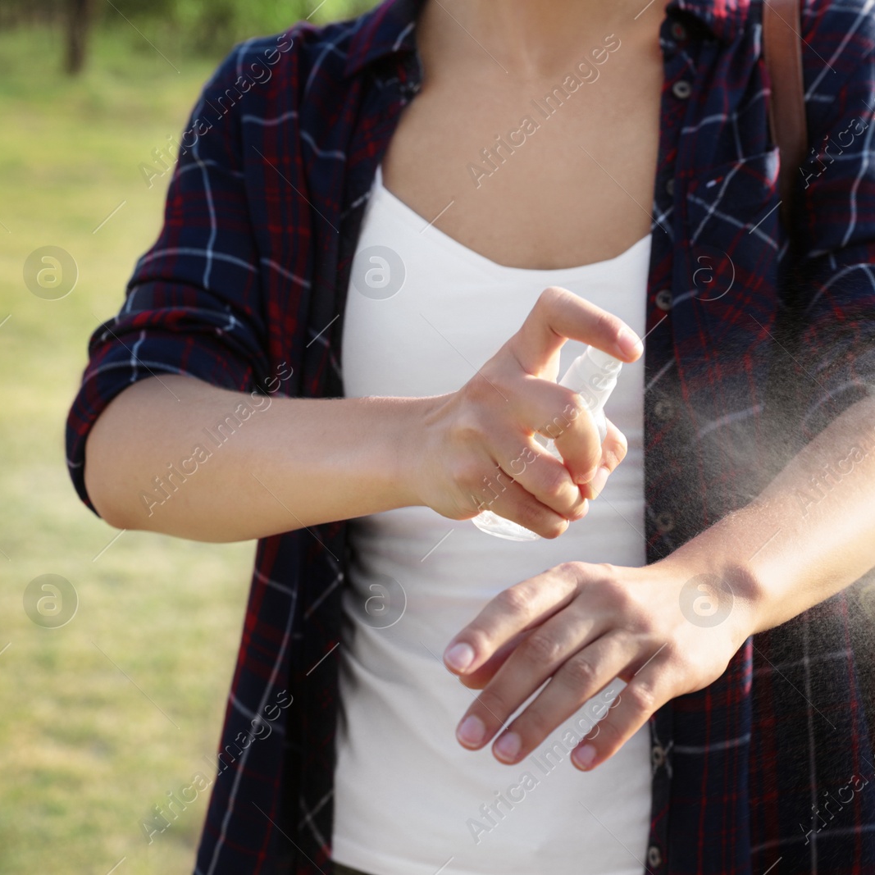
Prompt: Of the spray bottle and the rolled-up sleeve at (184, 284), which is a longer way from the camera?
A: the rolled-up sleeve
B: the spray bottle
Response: A

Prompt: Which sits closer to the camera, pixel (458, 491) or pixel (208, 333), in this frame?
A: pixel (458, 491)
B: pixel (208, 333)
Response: A

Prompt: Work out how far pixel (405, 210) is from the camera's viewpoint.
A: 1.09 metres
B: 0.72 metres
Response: A

